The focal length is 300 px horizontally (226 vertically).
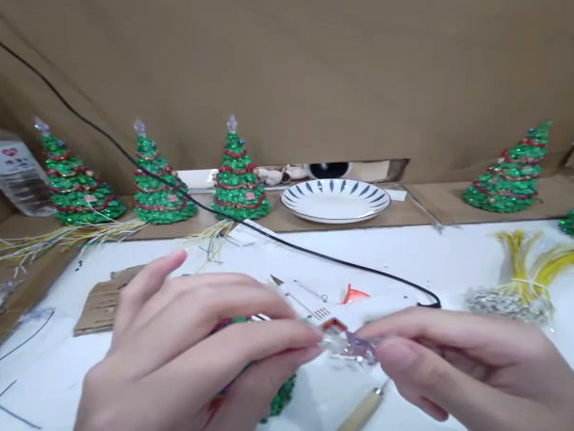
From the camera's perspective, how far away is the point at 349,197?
0.523 m

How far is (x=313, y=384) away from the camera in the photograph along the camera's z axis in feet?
0.758

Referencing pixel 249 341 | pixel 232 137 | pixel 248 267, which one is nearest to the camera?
pixel 249 341

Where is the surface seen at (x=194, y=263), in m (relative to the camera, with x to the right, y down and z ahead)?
(-0.122, 0.084, 0.385)

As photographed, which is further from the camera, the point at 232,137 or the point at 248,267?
the point at 232,137

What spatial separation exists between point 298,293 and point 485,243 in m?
0.291

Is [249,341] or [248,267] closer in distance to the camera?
[249,341]

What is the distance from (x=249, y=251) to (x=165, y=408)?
0.334m

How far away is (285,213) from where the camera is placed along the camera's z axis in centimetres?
51.0

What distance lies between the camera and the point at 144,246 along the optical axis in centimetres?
42.7

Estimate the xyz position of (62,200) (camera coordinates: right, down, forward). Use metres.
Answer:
(-0.341, -0.029, 0.455)

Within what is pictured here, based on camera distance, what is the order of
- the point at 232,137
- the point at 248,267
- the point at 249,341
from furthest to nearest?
the point at 232,137 > the point at 248,267 > the point at 249,341

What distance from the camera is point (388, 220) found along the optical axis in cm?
47.6

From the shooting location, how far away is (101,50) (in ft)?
1.419

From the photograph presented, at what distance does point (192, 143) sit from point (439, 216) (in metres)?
0.443

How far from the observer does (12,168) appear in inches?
18.18

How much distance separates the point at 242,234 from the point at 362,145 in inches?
12.15

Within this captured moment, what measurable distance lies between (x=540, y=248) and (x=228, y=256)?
15.57 inches

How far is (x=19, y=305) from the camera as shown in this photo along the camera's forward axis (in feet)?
1.038

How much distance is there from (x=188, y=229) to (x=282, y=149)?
0.258 m

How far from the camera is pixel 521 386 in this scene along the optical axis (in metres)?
0.104

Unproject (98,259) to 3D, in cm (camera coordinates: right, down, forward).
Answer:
(-25.8, 8.1, 40.0)
